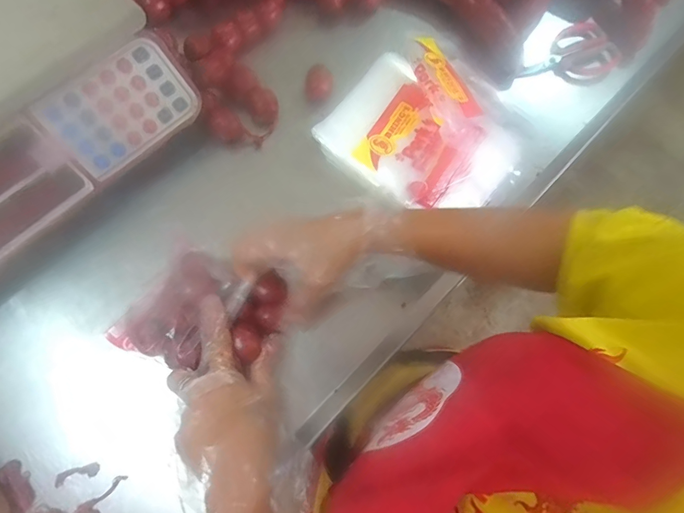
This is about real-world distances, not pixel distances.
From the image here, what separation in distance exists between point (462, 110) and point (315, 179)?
190 millimetres

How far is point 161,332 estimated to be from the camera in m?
0.39

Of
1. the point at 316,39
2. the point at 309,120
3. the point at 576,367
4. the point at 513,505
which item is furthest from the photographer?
the point at 316,39

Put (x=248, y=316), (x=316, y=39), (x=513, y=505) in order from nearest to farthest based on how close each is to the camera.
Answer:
1. (x=513, y=505)
2. (x=248, y=316)
3. (x=316, y=39)

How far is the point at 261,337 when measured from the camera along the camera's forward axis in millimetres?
394

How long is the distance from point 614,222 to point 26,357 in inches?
21.15

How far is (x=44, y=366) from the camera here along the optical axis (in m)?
0.41

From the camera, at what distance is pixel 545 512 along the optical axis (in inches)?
7.35

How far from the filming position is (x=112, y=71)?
0.40m

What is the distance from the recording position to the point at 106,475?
38.1cm

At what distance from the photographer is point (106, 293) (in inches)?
16.94

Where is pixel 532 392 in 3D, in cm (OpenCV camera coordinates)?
(10.2, 7.3, 22.4)

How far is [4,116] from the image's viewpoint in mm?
364

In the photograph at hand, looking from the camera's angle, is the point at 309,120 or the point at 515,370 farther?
the point at 309,120

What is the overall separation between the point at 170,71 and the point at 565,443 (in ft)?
1.47

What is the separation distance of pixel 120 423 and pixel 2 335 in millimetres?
144

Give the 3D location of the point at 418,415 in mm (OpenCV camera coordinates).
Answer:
(49, 101, 266)

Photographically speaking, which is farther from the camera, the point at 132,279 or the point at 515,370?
the point at 132,279

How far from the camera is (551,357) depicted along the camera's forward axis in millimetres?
228

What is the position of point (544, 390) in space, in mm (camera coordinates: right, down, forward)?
(107, 71, 221)

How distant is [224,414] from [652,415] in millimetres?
286

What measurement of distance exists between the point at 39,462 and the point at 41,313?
136mm

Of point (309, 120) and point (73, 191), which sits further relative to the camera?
point (309, 120)
